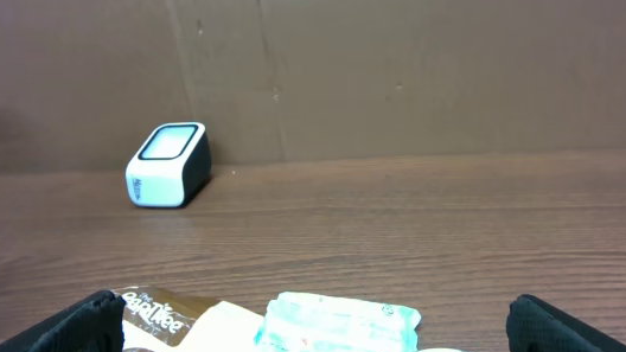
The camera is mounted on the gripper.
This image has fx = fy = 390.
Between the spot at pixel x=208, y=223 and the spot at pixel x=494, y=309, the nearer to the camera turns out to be the spot at pixel x=494, y=309.
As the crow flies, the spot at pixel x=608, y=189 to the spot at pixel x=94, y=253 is 630 mm.
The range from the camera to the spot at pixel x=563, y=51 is 510 mm.
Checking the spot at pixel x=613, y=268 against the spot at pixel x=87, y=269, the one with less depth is the spot at pixel x=613, y=268.
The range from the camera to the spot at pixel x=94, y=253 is 469 mm.
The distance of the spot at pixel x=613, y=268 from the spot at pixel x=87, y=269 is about 539 mm.
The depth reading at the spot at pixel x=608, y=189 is 455 mm.
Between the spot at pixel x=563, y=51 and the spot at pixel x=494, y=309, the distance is 393 mm.
